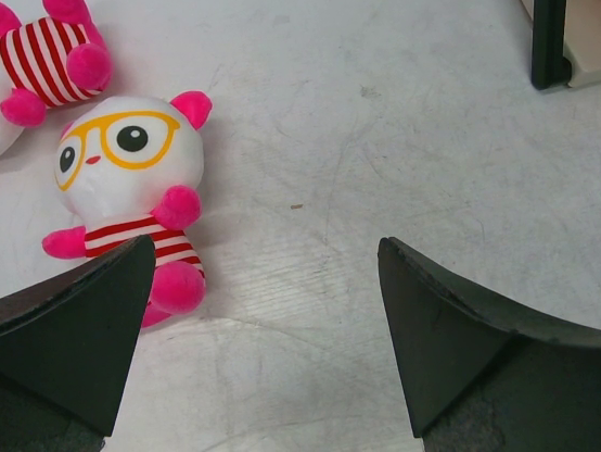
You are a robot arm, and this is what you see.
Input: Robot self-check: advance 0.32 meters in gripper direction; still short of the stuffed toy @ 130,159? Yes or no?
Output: no
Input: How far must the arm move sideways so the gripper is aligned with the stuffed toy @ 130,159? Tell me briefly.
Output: It comes to 0.105 meters to the left.
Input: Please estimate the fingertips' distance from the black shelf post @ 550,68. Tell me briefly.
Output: 0.350 meters from the fingertips.
